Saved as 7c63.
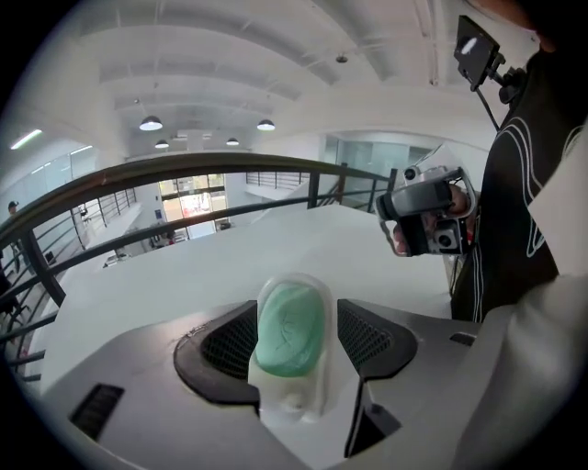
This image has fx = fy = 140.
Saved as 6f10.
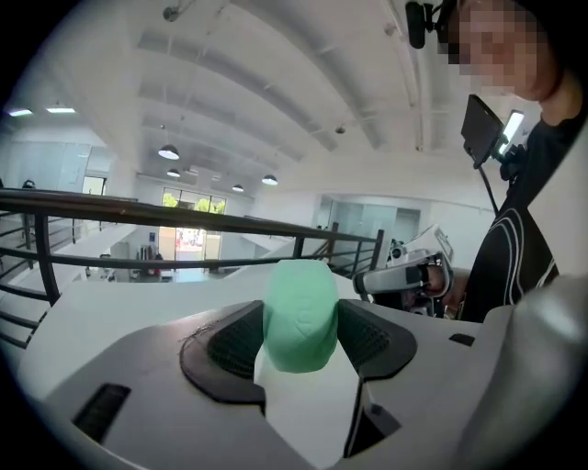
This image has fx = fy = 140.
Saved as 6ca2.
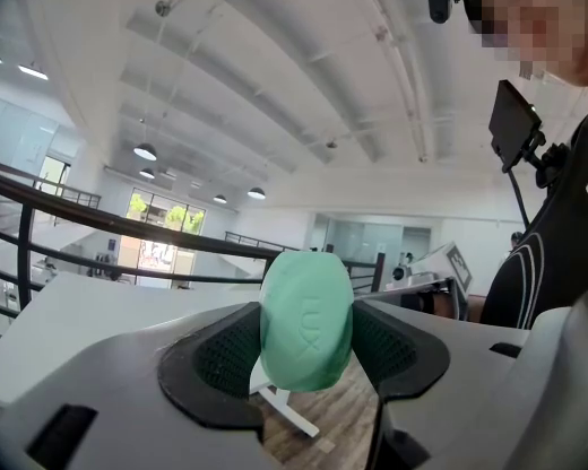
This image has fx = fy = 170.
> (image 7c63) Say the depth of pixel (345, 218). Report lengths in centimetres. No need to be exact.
62 cm.
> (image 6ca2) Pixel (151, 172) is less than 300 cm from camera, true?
No.
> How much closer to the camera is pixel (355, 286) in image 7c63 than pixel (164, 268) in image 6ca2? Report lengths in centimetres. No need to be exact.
555 cm.
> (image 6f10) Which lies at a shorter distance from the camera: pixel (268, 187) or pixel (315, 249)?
Pixel (315, 249).
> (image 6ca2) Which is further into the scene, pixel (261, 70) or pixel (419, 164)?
Pixel (419, 164).
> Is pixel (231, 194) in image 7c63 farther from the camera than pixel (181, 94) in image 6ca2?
Yes.
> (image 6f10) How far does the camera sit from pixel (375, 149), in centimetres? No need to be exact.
302 cm.
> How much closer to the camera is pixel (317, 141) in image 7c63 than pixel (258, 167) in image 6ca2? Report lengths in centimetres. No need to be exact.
167 cm.
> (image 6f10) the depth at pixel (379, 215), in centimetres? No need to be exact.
457 cm.
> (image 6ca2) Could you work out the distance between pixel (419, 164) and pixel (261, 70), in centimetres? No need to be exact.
357 cm.
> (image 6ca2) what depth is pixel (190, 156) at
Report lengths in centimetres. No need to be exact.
502 cm.
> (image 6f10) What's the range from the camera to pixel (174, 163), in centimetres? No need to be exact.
428 cm.
